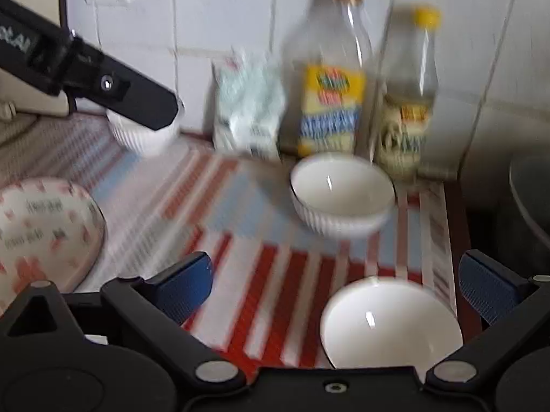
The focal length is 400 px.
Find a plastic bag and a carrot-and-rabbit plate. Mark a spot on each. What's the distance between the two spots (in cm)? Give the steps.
Plastic bag: at (249, 99), depth ~ 54.9 cm
Carrot-and-rabbit plate: at (39, 228), depth ~ 37.2 cm
Offset in the image plane ~ 27.9 cm
Depth offset = 54.9 - 37.2 = 17.7 cm
Distance = sqrt(offset in the image plane**2 + depth offset**2) = sqrt(27.9**2 + 17.7**2) = 33.0 cm
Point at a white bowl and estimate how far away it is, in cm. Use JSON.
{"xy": [342, 196], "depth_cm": 49.4}
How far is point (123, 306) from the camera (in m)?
0.074
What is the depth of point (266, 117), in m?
0.550
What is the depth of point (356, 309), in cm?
33.8
